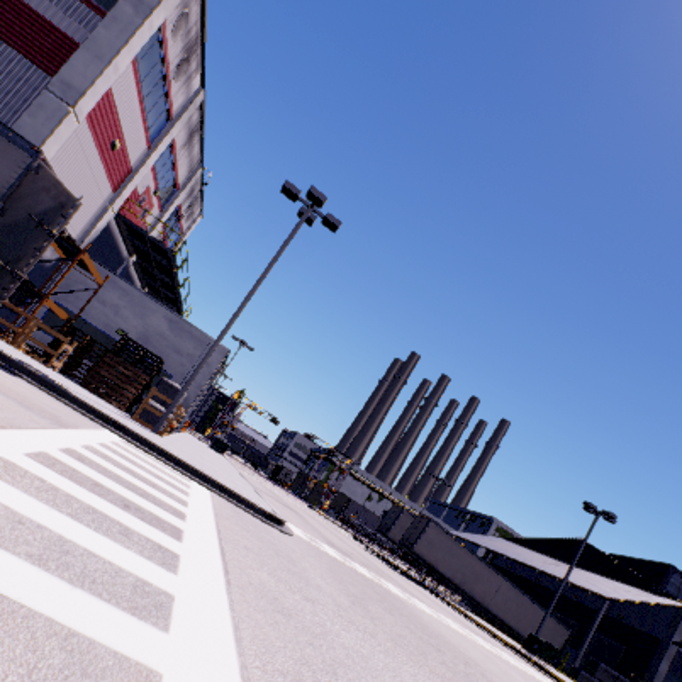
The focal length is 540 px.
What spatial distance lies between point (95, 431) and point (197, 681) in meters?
9.63

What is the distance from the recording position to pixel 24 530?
3557mm

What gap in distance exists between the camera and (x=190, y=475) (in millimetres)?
13518

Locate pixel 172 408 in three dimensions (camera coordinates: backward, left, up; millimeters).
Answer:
(-18306, 5621, -2398)

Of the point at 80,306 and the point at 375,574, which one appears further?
the point at 80,306

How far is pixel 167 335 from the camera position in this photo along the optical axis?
26.6 metres

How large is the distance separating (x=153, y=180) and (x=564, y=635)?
42624 millimetres

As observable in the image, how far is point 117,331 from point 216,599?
23.4 metres

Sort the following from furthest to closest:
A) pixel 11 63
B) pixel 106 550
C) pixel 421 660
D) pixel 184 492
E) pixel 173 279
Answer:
1. pixel 173 279
2. pixel 11 63
3. pixel 184 492
4. pixel 421 660
5. pixel 106 550

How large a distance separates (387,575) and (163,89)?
23.8 metres

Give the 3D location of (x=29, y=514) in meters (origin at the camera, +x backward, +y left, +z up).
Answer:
(-3.91, 2.27, -1.30)

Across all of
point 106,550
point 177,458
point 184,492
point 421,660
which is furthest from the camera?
point 177,458

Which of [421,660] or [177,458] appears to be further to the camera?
[177,458]

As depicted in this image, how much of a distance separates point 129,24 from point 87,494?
1922 cm

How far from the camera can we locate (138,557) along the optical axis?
441cm

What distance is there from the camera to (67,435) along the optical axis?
28.4 feet

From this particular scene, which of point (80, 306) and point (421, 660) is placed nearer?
point (421, 660)

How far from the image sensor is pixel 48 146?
62.6ft

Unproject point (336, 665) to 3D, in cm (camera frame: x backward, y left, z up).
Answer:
(-462, 4, -301)

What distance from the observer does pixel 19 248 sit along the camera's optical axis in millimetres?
11415

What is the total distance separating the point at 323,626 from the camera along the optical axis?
586 cm

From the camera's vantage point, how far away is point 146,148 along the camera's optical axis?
27295 mm

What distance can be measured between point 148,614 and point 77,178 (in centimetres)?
2269
